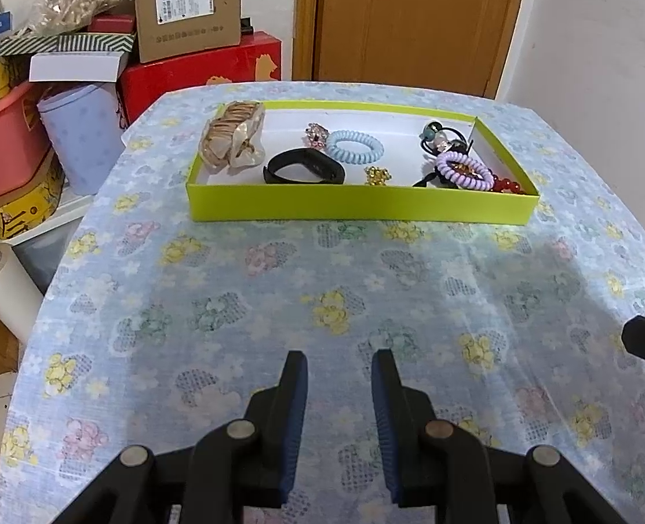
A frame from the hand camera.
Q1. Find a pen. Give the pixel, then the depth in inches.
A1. I can't spot any pen.

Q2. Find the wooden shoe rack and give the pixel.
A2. I can't see the wooden shoe rack here.

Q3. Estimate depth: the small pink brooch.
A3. around 12.9 in

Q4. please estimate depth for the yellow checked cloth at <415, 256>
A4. No yellow checked cloth in view, so I can't say.

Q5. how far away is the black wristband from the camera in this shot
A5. around 11.9 in

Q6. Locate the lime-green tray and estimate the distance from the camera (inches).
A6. <360, 206>, 9.9 in

